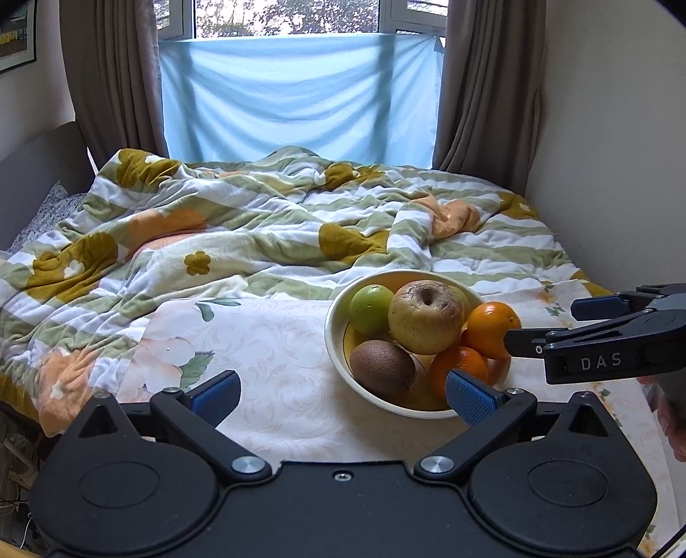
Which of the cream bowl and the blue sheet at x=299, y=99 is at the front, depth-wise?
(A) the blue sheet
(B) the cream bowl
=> (B)
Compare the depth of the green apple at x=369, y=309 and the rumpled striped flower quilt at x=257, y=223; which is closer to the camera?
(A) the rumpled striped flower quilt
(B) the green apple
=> (B)
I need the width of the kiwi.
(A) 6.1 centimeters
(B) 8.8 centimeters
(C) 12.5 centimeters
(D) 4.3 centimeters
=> (A)
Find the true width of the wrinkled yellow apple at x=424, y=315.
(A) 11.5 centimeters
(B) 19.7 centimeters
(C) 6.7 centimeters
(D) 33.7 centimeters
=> (C)
